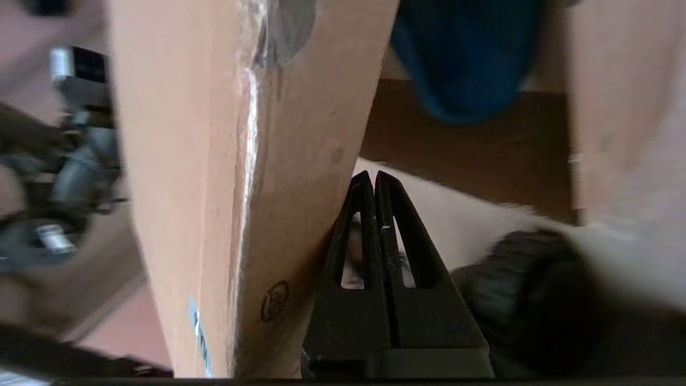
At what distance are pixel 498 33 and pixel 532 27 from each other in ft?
0.070

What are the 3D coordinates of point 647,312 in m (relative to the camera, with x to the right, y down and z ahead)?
(0.308, 0.121, 0.348)

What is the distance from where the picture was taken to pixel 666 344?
32.4cm

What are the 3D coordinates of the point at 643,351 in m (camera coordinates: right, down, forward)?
(0.288, 0.152, 0.330)

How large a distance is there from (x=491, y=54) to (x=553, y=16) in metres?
0.043

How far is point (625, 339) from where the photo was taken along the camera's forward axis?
35.1 cm

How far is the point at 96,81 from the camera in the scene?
0.335m

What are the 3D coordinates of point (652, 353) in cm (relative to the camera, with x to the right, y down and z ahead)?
(29.1, 15.1, 32.4)

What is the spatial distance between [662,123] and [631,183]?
6.0cm

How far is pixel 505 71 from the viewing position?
0.258m

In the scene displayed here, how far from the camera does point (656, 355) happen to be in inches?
12.67

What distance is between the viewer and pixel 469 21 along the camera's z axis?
24.4 cm

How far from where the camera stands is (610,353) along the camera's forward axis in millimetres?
348

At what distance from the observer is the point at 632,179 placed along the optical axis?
254 mm

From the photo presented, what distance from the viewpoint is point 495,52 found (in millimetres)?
252
